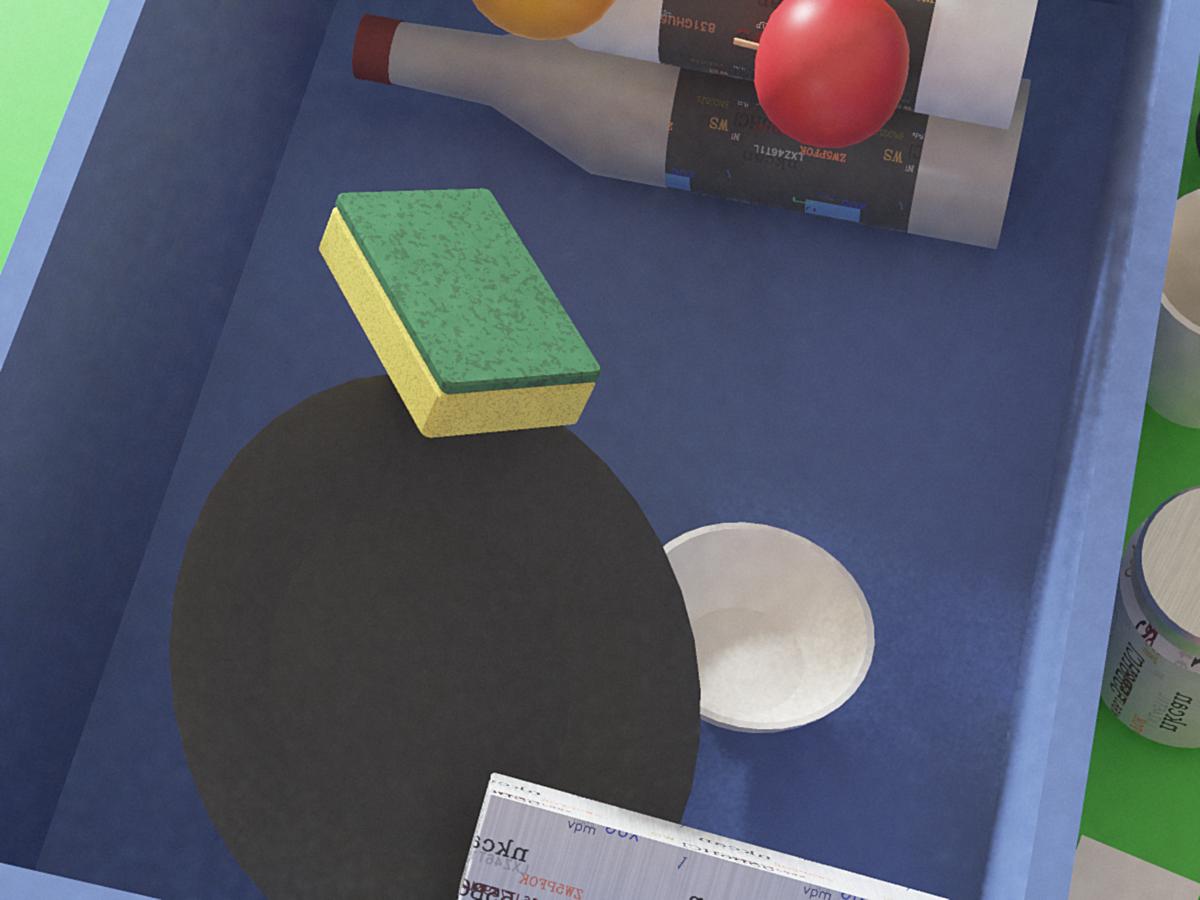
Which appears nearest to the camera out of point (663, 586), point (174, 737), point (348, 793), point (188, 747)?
point (188, 747)

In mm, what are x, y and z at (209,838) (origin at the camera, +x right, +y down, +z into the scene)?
(-159, 158, 1003)

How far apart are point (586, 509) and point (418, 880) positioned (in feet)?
0.523

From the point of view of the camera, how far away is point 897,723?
1.018m

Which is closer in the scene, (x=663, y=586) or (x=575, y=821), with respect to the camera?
(x=575, y=821)

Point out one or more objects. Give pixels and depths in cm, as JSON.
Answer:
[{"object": "plate", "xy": [420, 645], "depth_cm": 90.8}, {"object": "bowl", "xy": [770, 625], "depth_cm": 101.0}]

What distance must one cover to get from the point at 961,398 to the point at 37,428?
0.409m

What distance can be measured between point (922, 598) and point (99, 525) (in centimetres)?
34.3

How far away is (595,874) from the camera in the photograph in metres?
0.853

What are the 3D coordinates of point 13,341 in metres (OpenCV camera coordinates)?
(-0.205, -0.038, 0.861)

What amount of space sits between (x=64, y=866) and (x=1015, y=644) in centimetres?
40.2

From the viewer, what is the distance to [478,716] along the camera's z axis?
0.915 meters

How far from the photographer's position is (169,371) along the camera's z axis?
104.5 cm

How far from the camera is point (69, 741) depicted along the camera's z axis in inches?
39.79

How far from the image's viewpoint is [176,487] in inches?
42.33

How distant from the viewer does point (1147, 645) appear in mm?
947

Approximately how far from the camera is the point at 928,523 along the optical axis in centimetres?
105.9

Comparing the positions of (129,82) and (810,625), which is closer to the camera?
(129,82)
